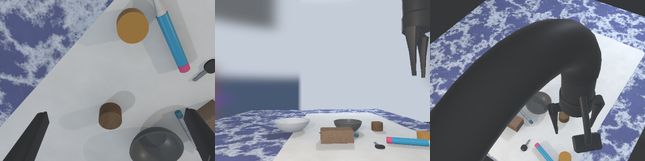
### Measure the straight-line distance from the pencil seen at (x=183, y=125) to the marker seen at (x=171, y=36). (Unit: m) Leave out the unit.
0.162

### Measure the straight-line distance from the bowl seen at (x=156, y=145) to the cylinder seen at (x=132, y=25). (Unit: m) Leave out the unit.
0.234

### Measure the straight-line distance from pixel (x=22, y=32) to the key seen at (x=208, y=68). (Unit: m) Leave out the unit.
0.263

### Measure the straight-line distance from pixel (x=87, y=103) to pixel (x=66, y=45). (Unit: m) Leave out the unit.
0.100

